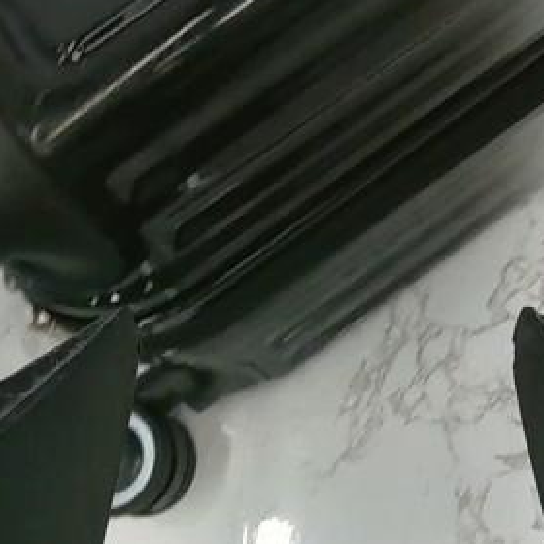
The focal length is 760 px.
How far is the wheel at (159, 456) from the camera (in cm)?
36.8
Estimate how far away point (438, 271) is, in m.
0.41
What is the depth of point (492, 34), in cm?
27.9
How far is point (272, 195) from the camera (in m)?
0.27
